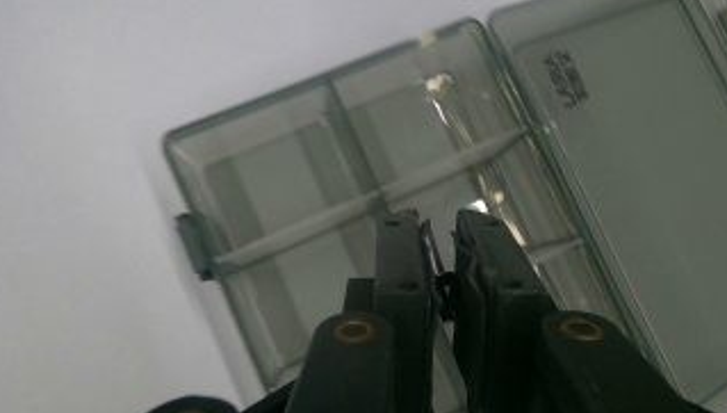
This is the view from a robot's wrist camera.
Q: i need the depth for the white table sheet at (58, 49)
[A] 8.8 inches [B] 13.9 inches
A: [A] 8.8 inches
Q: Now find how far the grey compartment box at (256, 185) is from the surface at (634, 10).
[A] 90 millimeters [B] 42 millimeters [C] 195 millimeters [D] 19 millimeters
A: [C] 195 millimeters
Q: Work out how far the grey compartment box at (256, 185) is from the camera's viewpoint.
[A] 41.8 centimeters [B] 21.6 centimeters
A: [B] 21.6 centimeters
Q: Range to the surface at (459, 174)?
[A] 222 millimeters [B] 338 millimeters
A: [A] 222 millimeters
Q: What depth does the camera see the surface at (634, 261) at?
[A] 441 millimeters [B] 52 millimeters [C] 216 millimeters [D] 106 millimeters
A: [C] 216 millimeters
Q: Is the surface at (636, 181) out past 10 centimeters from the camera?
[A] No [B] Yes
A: [B] Yes
